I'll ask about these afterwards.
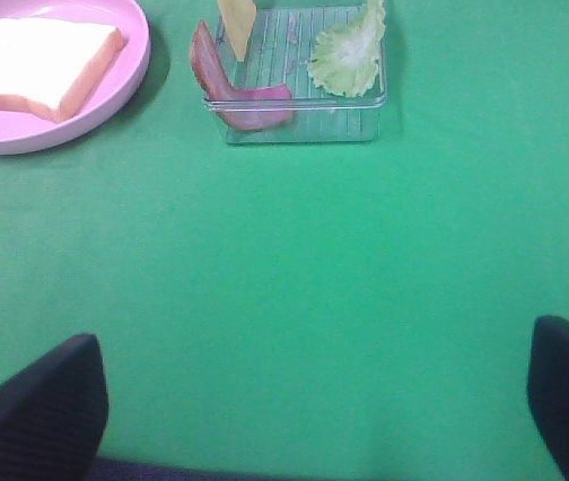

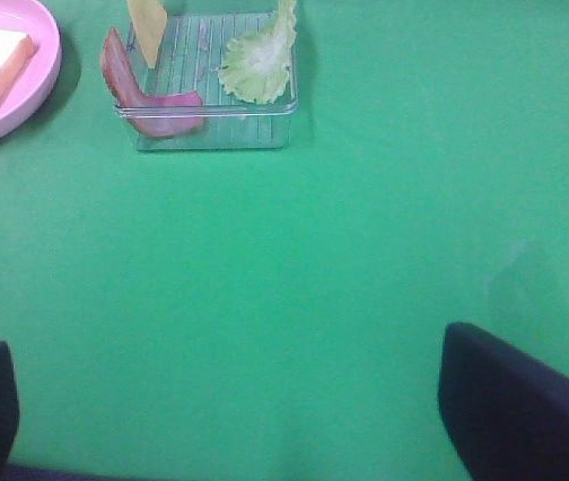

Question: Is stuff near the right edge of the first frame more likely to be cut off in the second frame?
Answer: No

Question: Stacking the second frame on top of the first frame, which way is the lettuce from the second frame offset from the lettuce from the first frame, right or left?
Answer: Left

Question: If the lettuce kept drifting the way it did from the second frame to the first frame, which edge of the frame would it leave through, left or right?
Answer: Right

